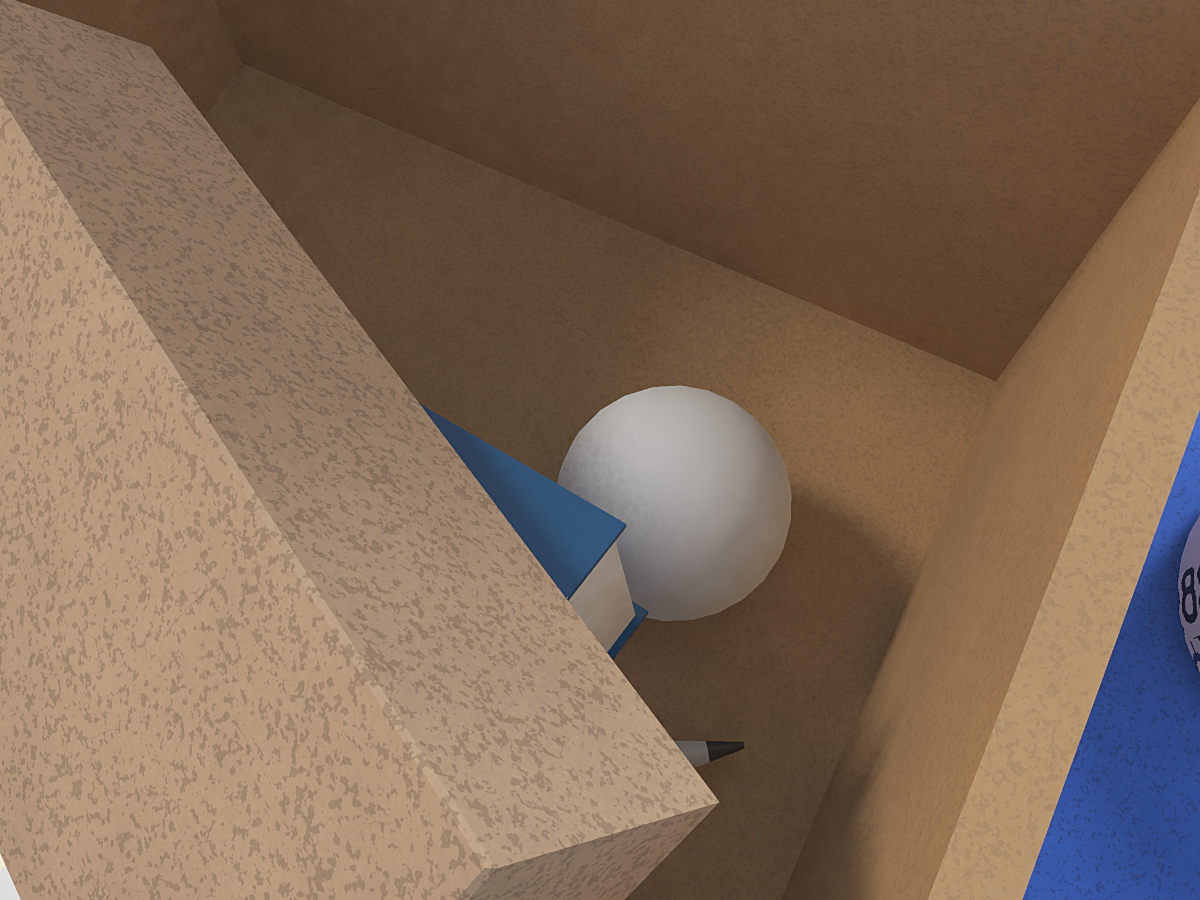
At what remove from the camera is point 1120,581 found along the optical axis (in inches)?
7.32

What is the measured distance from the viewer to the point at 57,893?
19.7cm

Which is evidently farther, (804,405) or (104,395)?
(804,405)

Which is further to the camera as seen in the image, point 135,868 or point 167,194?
point 167,194

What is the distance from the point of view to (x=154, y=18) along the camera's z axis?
358mm

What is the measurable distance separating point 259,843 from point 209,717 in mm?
18

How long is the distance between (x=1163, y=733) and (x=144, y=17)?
1.045 feet

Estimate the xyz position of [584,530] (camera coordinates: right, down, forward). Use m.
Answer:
(-0.003, 0.013, 0.229)

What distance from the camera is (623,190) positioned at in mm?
373

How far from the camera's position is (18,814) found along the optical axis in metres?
0.204

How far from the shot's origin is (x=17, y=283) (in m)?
0.212

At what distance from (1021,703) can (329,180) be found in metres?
0.277

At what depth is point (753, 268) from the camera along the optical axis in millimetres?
379

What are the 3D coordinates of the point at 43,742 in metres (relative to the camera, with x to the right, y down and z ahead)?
(-0.082, 0.043, 0.201)

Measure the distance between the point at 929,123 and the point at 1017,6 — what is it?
4.3 cm

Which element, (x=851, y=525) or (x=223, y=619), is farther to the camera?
(x=851, y=525)

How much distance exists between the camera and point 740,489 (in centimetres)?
30.7
